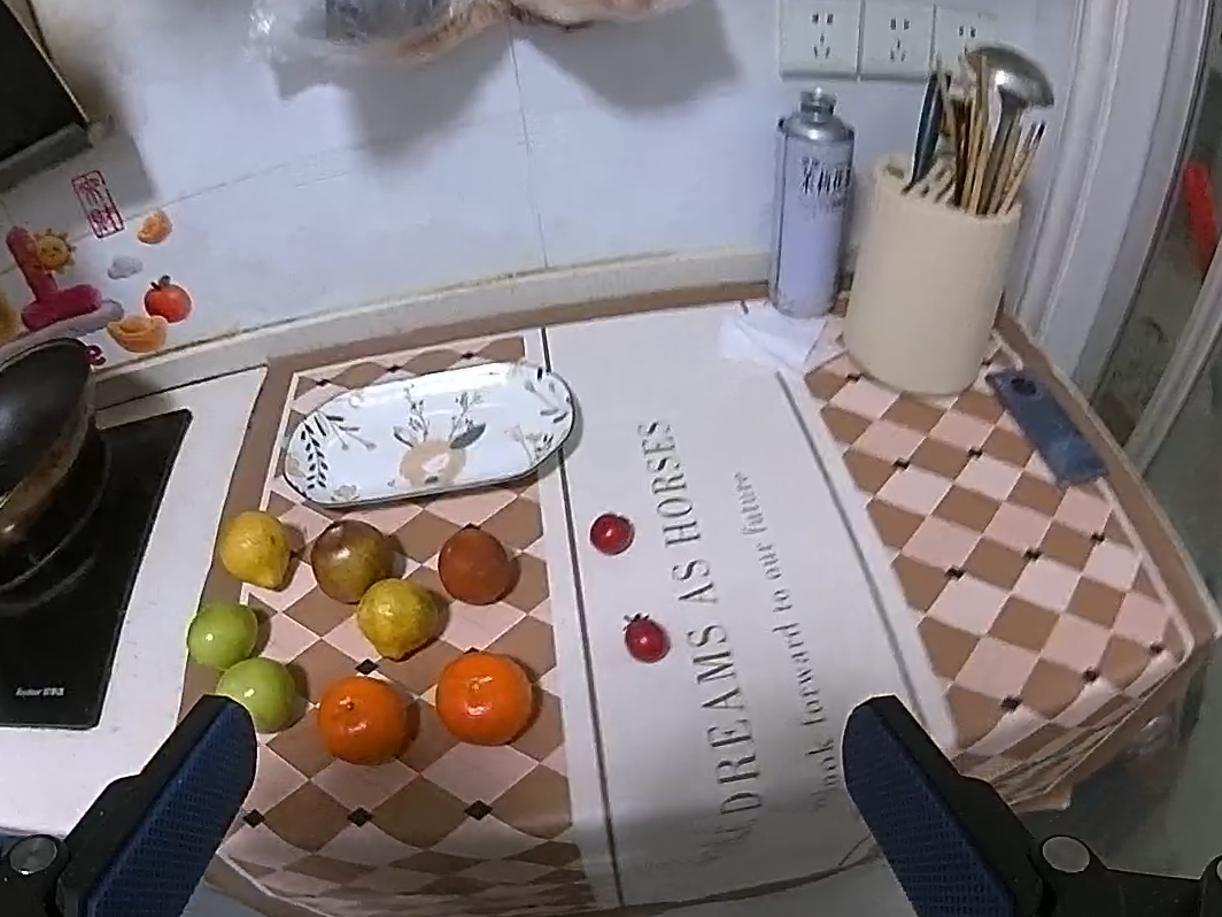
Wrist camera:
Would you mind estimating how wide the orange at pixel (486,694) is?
2.5 inches
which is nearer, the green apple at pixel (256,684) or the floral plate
the green apple
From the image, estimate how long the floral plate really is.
10.9 inches
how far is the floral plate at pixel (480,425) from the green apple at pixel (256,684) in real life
12.4 inches
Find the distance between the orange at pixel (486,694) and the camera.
17.6 inches
